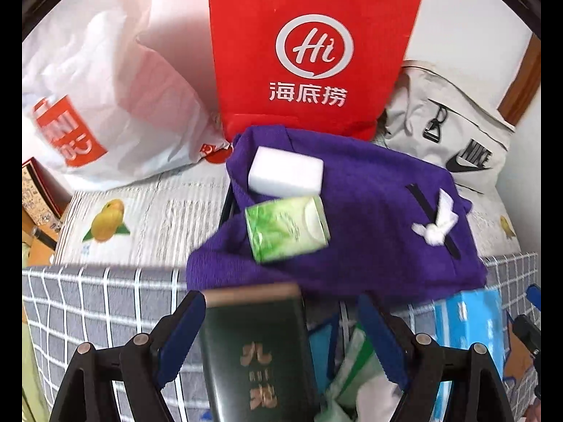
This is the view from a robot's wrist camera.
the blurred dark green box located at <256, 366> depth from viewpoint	121 millimeters
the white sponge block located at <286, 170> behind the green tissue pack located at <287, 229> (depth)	40 millimeters
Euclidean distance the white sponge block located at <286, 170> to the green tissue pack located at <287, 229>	74 millimeters
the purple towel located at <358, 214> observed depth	262 millimeters
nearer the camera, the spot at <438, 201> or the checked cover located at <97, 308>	the checked cover located at <97, 308>
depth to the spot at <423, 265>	231 millimeters
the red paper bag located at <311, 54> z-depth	205 millimeters
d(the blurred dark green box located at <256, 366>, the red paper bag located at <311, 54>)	296 millimeters
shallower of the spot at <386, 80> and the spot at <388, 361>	the spot at <388, 361>
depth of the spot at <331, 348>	181 millimeters
